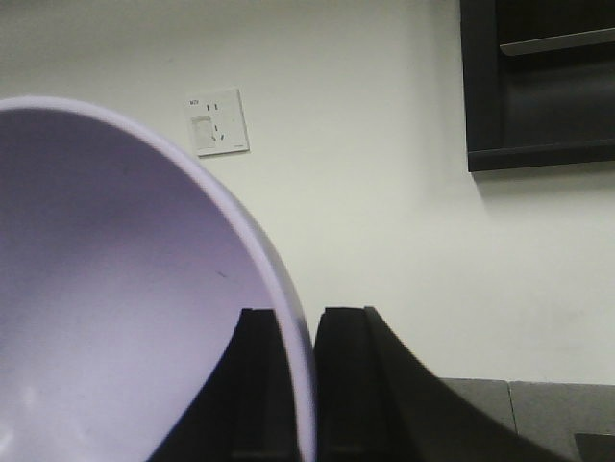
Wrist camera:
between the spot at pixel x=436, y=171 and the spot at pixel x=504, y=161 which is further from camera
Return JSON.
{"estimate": "spot at pixel x=436, y=171"}

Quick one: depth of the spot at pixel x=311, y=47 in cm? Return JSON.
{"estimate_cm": 64}

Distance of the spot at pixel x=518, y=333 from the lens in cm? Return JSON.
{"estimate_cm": 65}

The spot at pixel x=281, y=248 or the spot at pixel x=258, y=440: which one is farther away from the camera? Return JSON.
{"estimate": "spot at pixel x=281, y=248"}

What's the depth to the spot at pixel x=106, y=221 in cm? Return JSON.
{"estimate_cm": 15}

